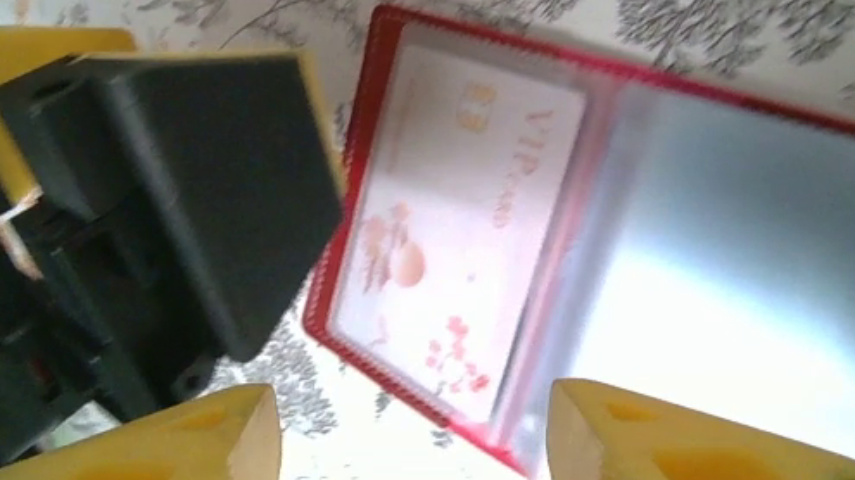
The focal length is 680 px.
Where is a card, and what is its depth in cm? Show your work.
Pixel: (475, 137)
Endpoints: (400, 378), (495, 66)
Size in the image = sqrt((495 - 400)^2 + (378 - 66)^2) = 326 px
True size ≈ 9.3 cm
Depth = focal length * true size / size in the image = 680 * 9.3 / 326 = 19.4 cm
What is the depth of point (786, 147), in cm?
13.3
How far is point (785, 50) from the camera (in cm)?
13.3
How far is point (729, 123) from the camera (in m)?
0.14
